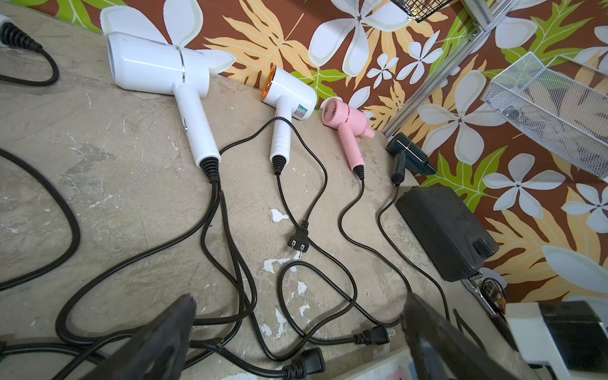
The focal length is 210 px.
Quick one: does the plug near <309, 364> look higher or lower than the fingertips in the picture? lower
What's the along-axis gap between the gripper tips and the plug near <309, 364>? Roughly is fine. roughly 5cm
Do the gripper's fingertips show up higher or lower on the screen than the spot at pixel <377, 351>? higher
